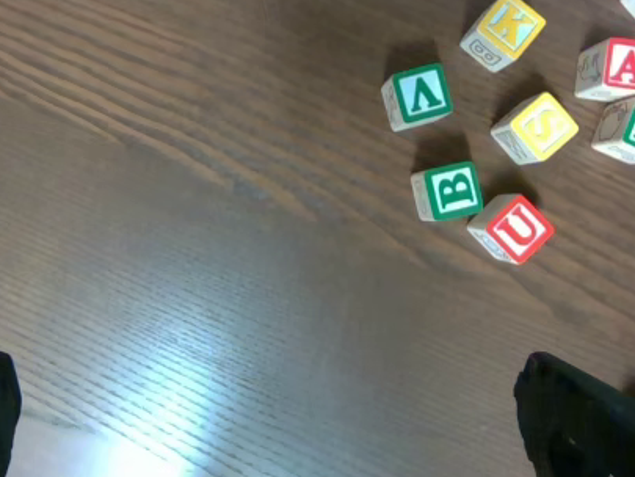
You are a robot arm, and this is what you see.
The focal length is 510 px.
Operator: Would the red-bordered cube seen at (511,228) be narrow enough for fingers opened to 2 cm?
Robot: No
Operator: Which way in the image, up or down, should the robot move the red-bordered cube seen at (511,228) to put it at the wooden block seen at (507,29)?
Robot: Up
